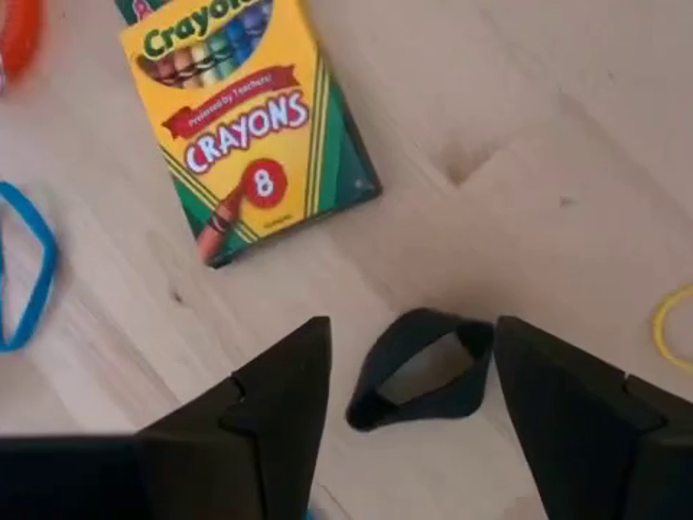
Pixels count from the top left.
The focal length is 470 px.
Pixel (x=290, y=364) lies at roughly 7.9 centimeters from the camera.
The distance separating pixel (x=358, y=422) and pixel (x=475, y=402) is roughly 4.1 centimeters.
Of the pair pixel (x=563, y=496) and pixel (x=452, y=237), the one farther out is pixel (x=452, y=237).
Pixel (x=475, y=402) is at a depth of 15.9 centimeters.
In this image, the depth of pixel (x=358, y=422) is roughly 16.1 centimeters.
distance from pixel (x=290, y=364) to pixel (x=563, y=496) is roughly 5.1 centimeters
